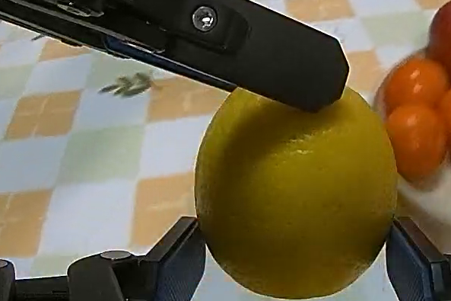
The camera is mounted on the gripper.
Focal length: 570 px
How far is the beige plate from where the picture was taken? Round it.
25 cm
How wide do my fingers need to spread to hold the round yellow citrus fruit @ (293, 193)? Round it.
5 cm
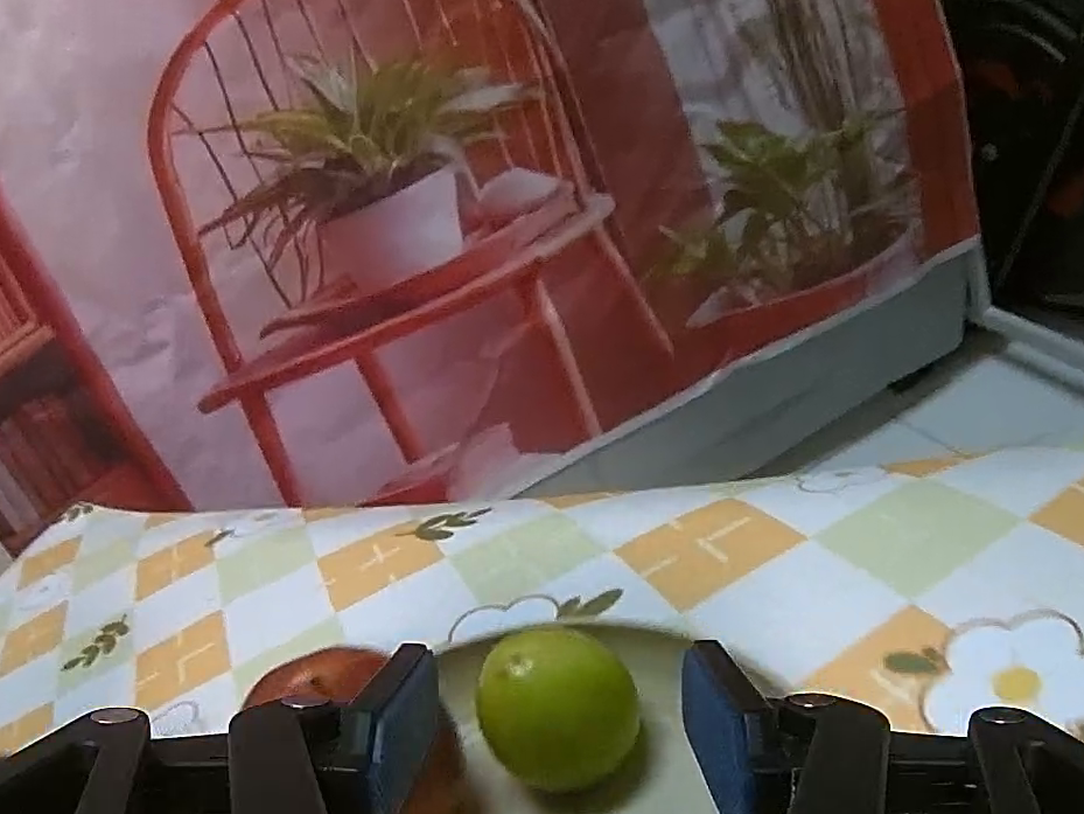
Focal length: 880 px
How far is the green fruit from where the picture was taken? Round it.
22 cm
How wide do my fingers need to spread to hold the green fruit? Round it.
4 cm
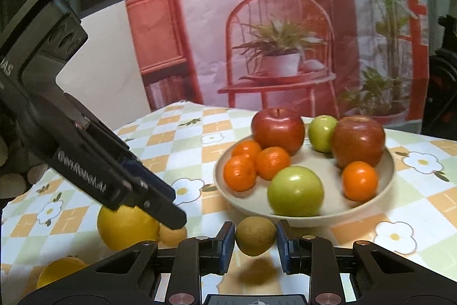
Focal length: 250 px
How far is the green apple @ (295, 193) from where the picture was taken? Round it.
19 cm
